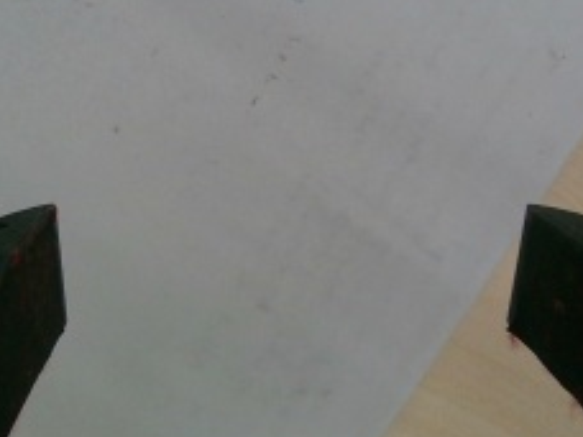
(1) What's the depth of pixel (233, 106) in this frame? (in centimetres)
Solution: 22.7 centimetres
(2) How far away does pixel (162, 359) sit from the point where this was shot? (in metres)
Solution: 0.223 metres
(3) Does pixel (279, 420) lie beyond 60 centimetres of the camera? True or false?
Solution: False
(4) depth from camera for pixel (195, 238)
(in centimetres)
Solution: 22.5 centimetres
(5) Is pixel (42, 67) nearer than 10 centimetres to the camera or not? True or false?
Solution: False
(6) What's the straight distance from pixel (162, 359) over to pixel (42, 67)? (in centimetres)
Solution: 13.1 centimetres
